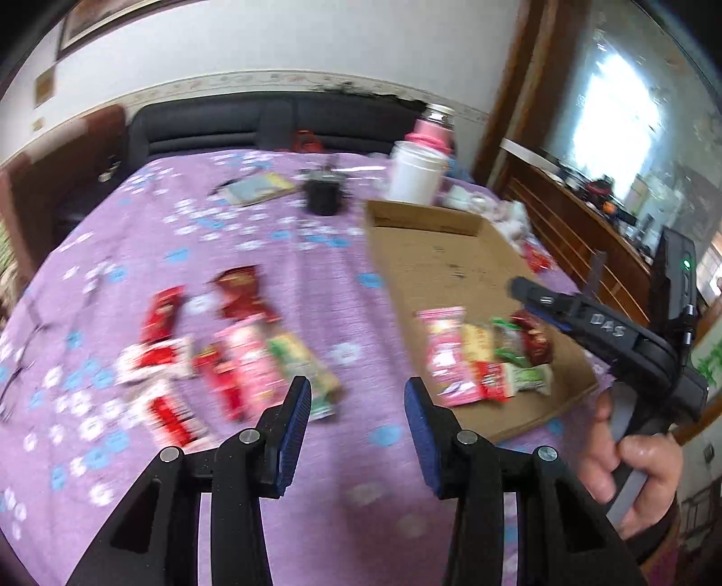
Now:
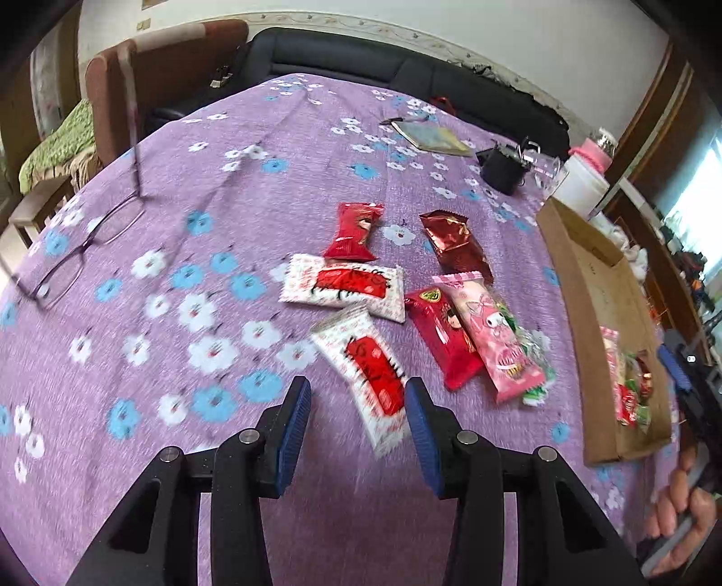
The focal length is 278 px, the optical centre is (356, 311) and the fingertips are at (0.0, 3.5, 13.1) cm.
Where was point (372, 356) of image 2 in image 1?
[163, 408]
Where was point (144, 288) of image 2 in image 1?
[53, 394]
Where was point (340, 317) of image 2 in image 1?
[146, 386]
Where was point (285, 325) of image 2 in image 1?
[124, 399]
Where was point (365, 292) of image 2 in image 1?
[164, 363]
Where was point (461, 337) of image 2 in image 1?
[230, 378]
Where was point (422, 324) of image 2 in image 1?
[208, 374]
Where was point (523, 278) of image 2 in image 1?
[330, 296]
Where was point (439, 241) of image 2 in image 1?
[227, 298]
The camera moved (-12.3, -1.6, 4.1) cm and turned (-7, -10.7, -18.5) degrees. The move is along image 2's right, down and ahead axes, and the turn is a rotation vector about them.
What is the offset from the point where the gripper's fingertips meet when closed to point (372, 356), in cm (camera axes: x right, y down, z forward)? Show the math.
Match in image 1: (163, 408)
Lens distortion: too large to triangulate
Depth: about 13.6 cm
Right of the camera = (x - centre x) * depth / focal length = (372 - 356) * 13.6 / 278 = 0.8 cm
Down from the camera = (y - centre y) * depth / focal length = (356 - 311) * 13.6 / 278 = 2.2 cm
Offset = (right, down, depth) - fingertips = (0.8, 2.2, 13.6) - (0.0, 3.5, 13.1) = (0.8, -1.3, 0.5) cm
Is that point where the fingertips would close? maybe
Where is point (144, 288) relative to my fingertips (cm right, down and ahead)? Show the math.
Match in image 1: (53, 394)
Lens distortion: too large to triangulate
Depth: about 13.6 cm
Right of the camera: about -13.3 cm
Down from the camera: about -1.4 cm
Offset = (right, down, depth) - fingertips = (-13.3, -1.4, 13.6) - (0.0, 3.5, 13.1) = (-13.3, -4.9, 0.5) cm
Is that point where the fingertips would close? no
